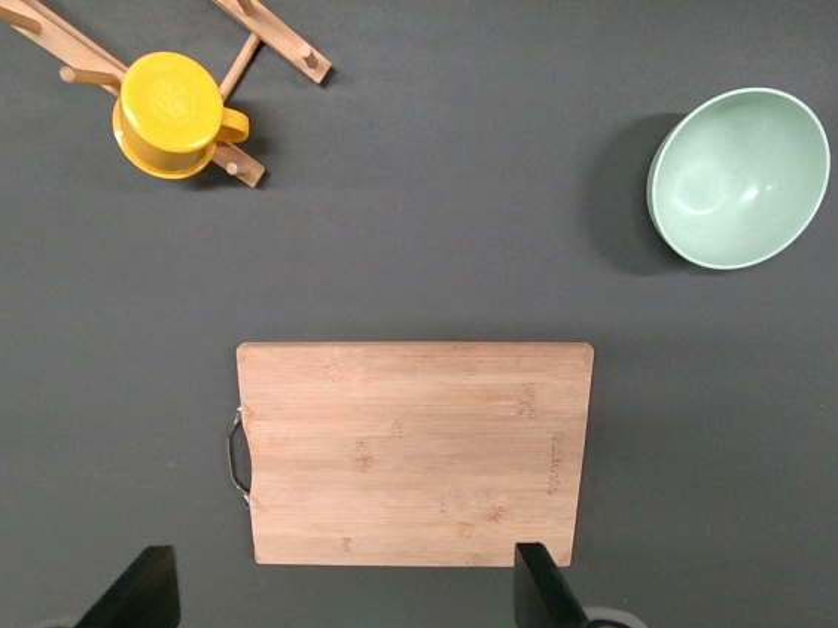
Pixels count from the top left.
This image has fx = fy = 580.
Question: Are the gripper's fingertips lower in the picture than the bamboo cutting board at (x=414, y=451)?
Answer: Yes.

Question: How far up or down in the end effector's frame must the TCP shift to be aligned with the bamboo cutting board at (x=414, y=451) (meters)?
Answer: 0.059 meters down.

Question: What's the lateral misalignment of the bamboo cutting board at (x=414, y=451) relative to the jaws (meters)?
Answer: 0.039 meters to the right.

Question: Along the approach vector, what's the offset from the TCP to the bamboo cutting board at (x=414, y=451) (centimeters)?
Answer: 39.6 centimeters.

